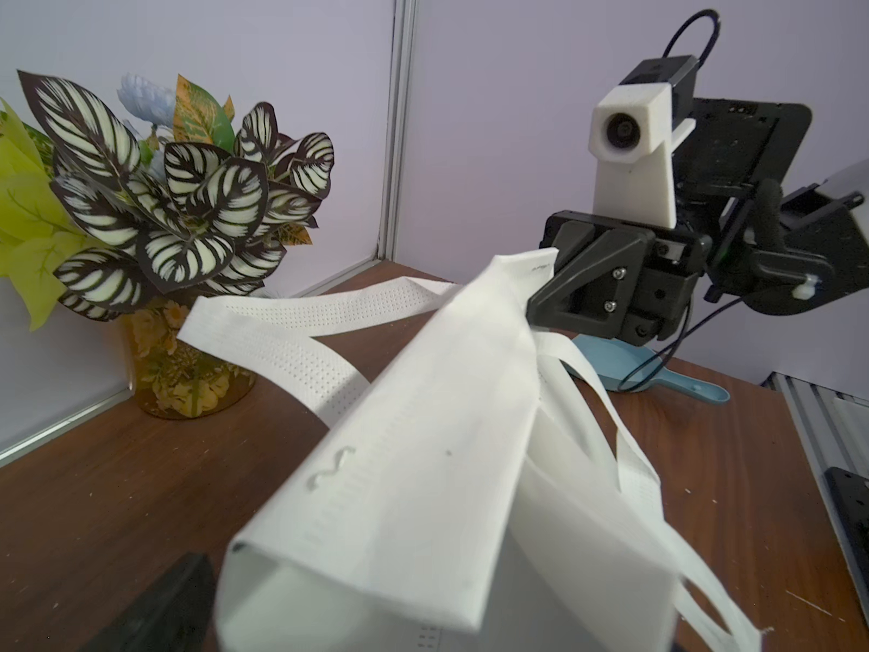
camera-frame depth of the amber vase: The amber vase sits about 0.395 m away.
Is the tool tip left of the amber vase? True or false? False.
